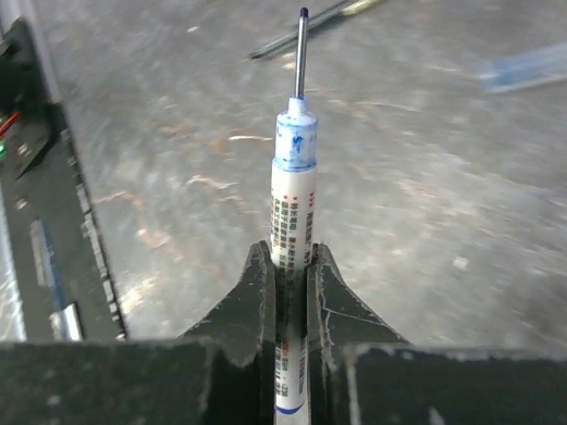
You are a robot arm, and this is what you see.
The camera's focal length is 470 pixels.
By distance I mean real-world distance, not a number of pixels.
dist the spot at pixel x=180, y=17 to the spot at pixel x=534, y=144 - 28.7 cm.
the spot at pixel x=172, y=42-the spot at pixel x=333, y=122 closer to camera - The spot at pixel x=333, y=122.
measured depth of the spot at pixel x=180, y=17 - 37.5 cm.
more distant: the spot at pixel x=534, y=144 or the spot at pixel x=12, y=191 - The spot at pixel x=12, y=191.
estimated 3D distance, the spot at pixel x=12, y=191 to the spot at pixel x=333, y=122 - 36.7 cm.
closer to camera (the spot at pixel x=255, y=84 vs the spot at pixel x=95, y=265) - The spot at pixel x=255, y=84.
